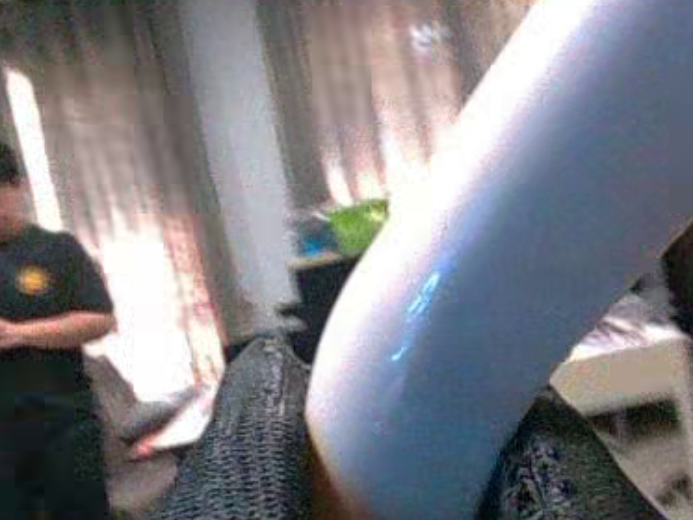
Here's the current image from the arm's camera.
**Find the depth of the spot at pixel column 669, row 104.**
Estimated at 70 mm.

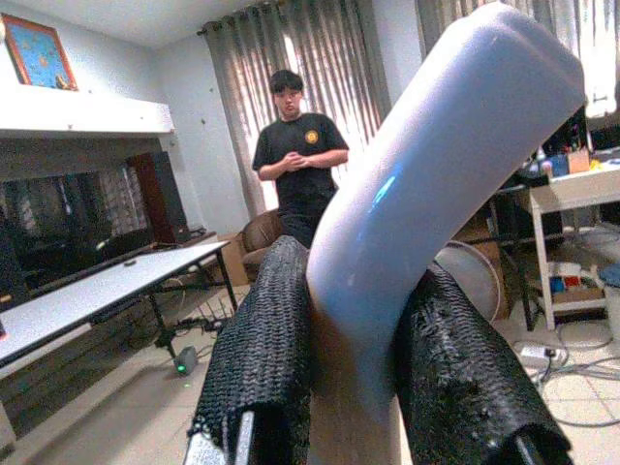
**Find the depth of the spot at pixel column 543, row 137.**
Estimated at 71 mm.

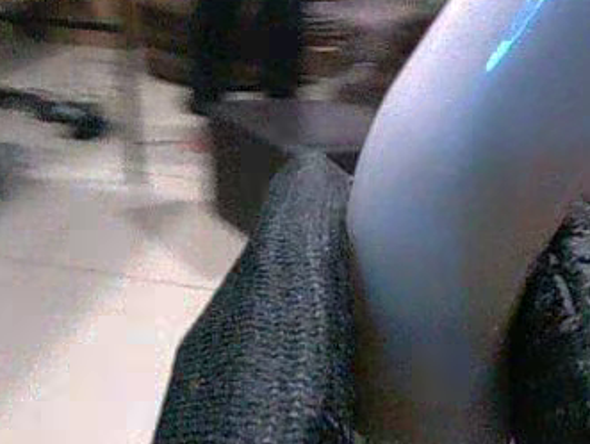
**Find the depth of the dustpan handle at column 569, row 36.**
Estimated at 61 mm.

